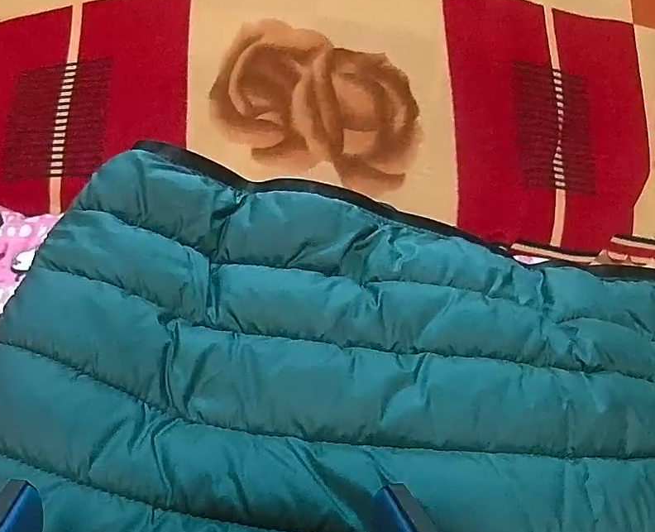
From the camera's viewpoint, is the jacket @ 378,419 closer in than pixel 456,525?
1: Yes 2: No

2

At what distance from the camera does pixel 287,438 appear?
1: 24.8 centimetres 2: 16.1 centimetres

2

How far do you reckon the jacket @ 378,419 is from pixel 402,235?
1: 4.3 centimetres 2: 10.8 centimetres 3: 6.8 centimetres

2

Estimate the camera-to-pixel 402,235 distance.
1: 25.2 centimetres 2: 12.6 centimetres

1

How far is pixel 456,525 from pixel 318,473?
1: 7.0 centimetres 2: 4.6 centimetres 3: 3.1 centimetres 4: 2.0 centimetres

2

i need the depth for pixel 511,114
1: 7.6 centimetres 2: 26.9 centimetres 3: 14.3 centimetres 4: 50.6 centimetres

4

